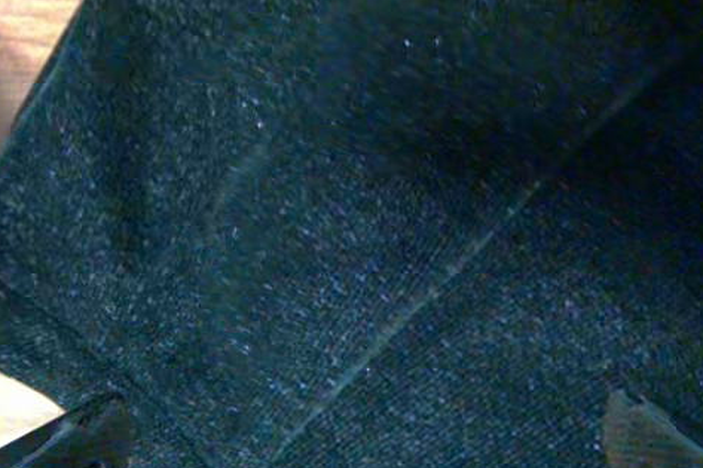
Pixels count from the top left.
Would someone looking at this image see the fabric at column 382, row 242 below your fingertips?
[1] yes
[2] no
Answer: 2
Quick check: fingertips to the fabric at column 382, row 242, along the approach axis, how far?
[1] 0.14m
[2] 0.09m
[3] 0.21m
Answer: 1
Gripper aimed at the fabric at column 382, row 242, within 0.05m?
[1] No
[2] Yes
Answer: 2
